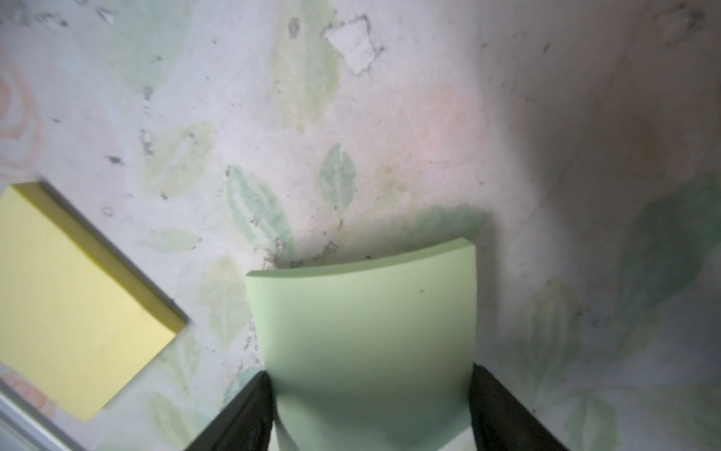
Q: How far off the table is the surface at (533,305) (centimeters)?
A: Its height is 0.0 cm.
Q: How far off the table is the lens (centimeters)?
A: The camera is at 9.1 cm.
